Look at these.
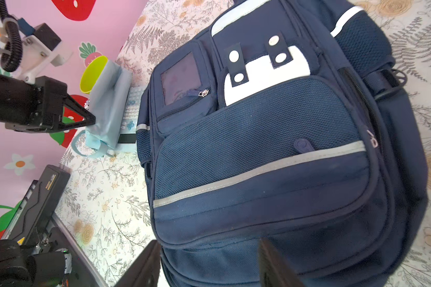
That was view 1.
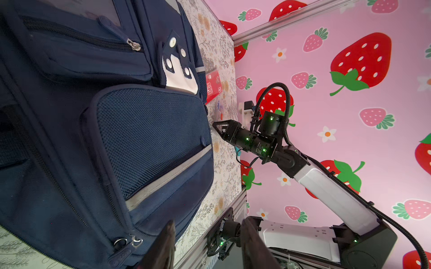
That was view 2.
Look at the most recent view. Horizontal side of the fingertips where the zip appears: left
